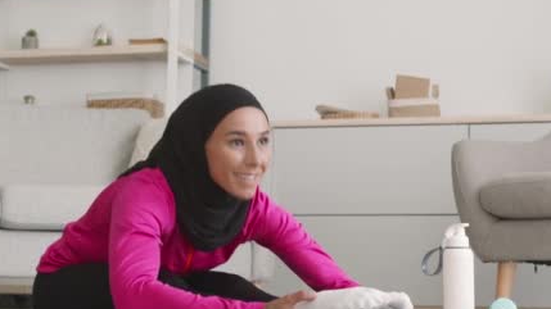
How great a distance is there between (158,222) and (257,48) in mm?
3603

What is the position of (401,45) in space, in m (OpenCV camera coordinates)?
(0.61, -0.53, 5.49)

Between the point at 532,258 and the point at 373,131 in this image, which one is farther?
the point at 373,131

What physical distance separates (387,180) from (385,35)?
94 centimetres

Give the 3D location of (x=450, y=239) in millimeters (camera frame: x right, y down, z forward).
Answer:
(444, 216, 2857)

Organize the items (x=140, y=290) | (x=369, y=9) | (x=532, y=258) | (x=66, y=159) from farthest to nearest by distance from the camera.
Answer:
(x=369, y=9), (x=66, y=159), (x=532, y=258), (x=140, y=290)

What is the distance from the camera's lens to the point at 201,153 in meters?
2.15

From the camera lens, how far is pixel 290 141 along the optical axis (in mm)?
5036

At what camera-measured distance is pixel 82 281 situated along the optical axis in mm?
2379

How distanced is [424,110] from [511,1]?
2.58ft

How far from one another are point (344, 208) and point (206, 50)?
127 cm

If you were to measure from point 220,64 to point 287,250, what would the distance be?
345 centimetres

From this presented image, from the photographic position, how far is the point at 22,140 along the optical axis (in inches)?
185

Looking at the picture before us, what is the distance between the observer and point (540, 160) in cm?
413

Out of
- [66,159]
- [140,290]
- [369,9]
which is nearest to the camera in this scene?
[140,290]

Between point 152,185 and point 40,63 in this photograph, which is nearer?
point 152,185

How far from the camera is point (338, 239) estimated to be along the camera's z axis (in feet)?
16.1

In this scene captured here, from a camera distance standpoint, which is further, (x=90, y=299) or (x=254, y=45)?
(x=254, y=45)

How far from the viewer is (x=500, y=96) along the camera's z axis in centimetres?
532

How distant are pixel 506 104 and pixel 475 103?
144mm

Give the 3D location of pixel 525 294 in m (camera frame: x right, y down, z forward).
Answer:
(1.05, 0.59, 4.70)

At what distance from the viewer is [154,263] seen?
2.07m

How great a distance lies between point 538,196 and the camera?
11.9 feet
